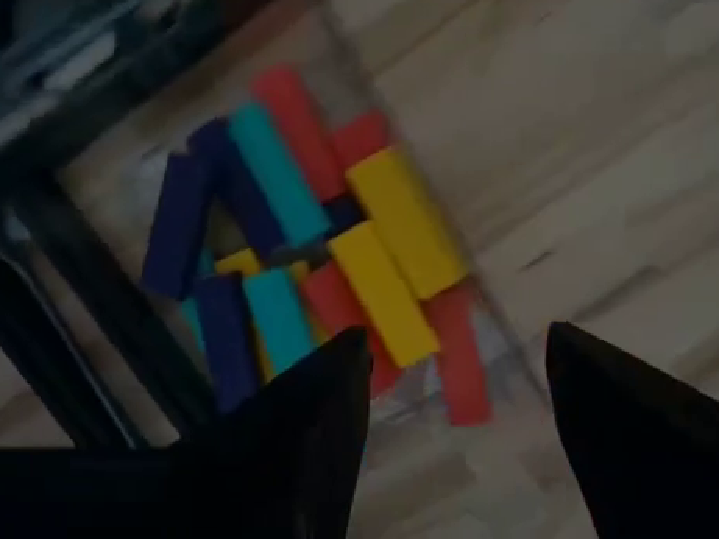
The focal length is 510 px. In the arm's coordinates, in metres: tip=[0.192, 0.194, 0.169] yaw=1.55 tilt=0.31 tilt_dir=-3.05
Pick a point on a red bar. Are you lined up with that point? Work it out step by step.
Red bar: at (449, 306)
Where the gripper would land: (451, 289)
Gap right in the image ≈ -0.001 m
Gap up in the image ≈ -0.011 m
Image right, in the arm's axes = (cos(yaw), sin(yaw)) = (cos(1.55), sin(1.55)) = (0.021, 1.000)
Image up, in the arm's axes = (-sin(yaw), cos(yaw)) = (-1.000, 0.021)
Move = gap right × image right + gap up × image up = -0.001 × (0.021, 1.000) + (-0.011) × (-1.000, 0.021) = (0.011, -0.001) m
Goal = tip + move = (0.192, 0.194) + (0.011, -0.001) = (0.203, 0.193) m
Distance to move = √(0.011² + (-0.001)²) = 0.011 m
Lined up (within 0.02 m)? 0.011 < 0.02, so yes
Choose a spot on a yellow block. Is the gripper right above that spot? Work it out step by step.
Yellow block: at (362, 257)
Where the gripper would land: (451, 289)
Gap right in the image ≈ -0.045 m
Gap up in the image ≈ 0.016 m
Image right, in the arm's axes = (cos(yaw), sin(yaw)) = (cos(1.55), sin(1.55)) = (0.021, 1.000)
Image up, in the arm's axes = (-sin(yaw), cos(yaw)) = (-1.000, 0.021)
Move = gap right × image right + gap up × image up = -0.045 × (0.021, 1.000) + 0.016 × (-1.000, 0.021) = (-0.017, -0.045) m
Goal = tip + move = (0.192, 0.194) + (-0.017, -0.045) = (0.175, 0.149) m
Distance to move = √((-0.017)² + (-0.045)²) = 0.048 m
Lined up (within 0.02 m)? 0.048 ≥ 0.02, so no
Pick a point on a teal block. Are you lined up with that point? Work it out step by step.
Teal block: at (269, 159)
Where the gripper would land: (451, 289)
Gap right in the image ≈ -0.093 m
Gap up in the image ≈ 0.066 m
Image right, in the arm's axes = (cos(yaw), sin(yaw)) = (cos(1.55), sin(1.55)) = (0.021, 1.000)
Image up, in the arm's axes = (-sin(yaw), cos(yaw)) = (-1.000, 0.021)
Move = gap right × image right + gap up × image up = -0.093 × (0.021, 1.000) + 0.066 × (-1.000, 0.021) = (-0.068, -0.092) m
Goal = tip + move = (0.192, 0.194) + (-0.068, -0.092) = (0.124, 0.102) m
Distance to move = √((-0.068)² + (-0.092)²) = 0.114 m
Lined up (within 0.02 m)? 0.114 ≥ 0.02, so no
